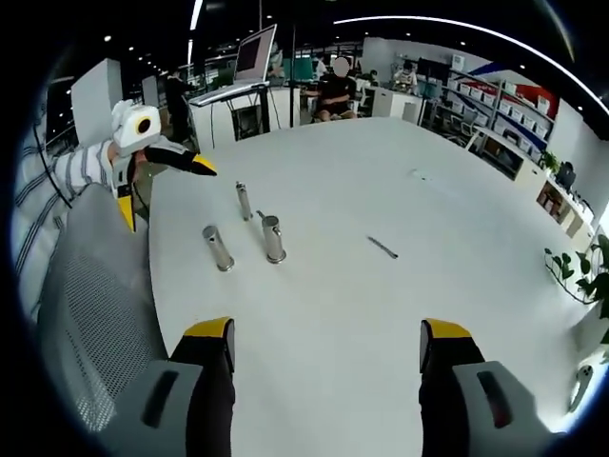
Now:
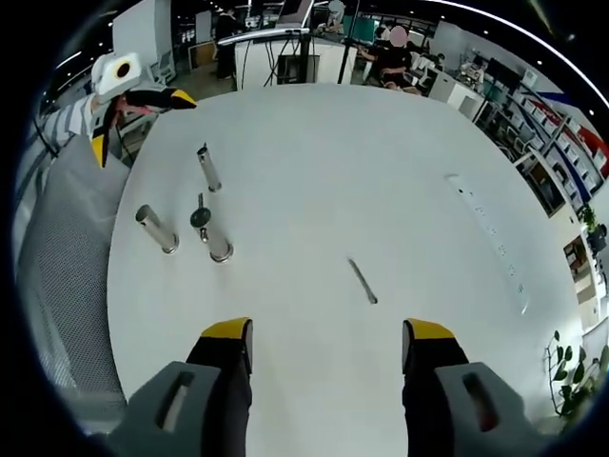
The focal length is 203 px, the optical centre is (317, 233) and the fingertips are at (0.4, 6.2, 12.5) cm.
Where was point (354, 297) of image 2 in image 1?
[382, 258]
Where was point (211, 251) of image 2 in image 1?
[270, 255]
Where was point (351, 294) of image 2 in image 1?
[379, 257]
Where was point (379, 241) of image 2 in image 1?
[382, 222]
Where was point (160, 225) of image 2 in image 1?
[221, 243]
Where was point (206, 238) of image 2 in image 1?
[277, 236]
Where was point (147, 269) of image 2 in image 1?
[207, 289]
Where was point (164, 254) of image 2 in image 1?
[221, 272]
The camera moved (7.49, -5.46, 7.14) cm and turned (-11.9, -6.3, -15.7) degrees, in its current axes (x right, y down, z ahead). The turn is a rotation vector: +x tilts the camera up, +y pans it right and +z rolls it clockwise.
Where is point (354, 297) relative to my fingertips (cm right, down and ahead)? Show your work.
In image 1: (382, 258)
Lens distortion: small
Corrected for the turn = (382, 258) rotated by (11.9, 6.3, 15.7) degrees = (403, 237)
Disparity in y = 237 − 297 = -60 px
Pixels from centre = 237 − 233 = 4 px
Depth = (focal length × move down − pixels from centre × move ahead) / disparity = (203 × (-5.46) − 4 × 7.14) / (-60) = (-1108.38 − 28.56) / (-60) = -1136.94 / (-60) = 18.9 cm
Right of the camera ≈ 3.7 cm
Down from the camera ≈ 6.3 cm
Offset = (right, down, depth) − fingertips = (3.7, 6.3, 18.9) − (0.4, 6.2, 12.5) = (3.3, 0.1, 6.4) cm
Between the fingers? no
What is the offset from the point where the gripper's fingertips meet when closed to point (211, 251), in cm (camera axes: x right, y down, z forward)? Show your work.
In image 1: (270, 255)
Lens distortion: too large to triangulate
Depth ≈ 17.4 cm
Right of the camera ≈ -10.1 cm
Down from the camera ≈ 1.8 cm
Offset = (right, down, depth) − fingertips = (-10.1, 1.8, 17.4) − (0.4, 6.2, 12.5) = (-10.5, -4.4, 4.9) cm
Between the fingers? no
